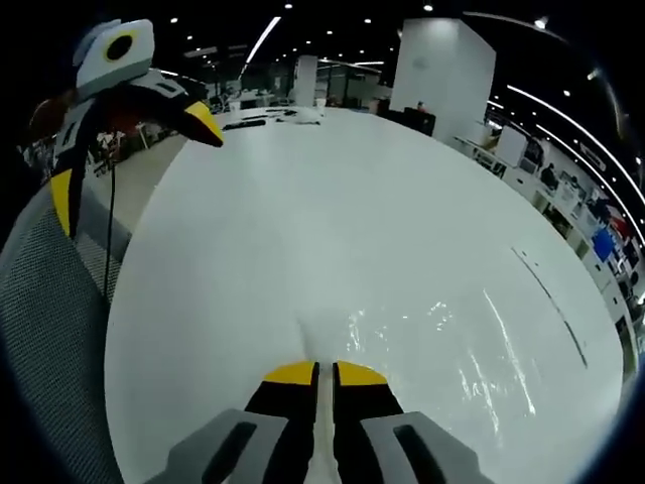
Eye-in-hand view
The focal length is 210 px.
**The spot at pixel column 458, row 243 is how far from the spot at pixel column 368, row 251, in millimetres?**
148 millimetres

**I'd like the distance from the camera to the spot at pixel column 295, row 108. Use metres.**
1.162 metres

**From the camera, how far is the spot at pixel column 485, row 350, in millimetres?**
147 millimetres

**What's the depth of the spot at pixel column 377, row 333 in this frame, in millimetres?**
159 millimetres

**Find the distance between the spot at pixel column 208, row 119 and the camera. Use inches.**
4.9 inches

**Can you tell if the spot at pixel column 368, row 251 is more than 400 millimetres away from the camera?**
no

